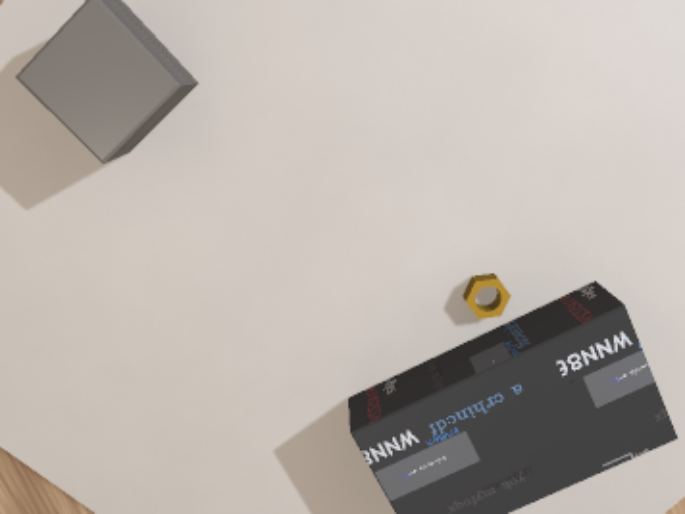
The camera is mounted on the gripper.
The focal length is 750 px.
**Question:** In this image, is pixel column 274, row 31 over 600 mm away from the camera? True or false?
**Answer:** False

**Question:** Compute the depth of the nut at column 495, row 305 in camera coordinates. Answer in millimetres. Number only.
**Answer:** 306

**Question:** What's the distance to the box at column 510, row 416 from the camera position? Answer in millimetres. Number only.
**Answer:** 287

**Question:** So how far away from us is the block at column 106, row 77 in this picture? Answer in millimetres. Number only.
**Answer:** 251

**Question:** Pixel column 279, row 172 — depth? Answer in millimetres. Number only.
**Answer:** 297

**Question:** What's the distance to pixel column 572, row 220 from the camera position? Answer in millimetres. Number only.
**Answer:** 304

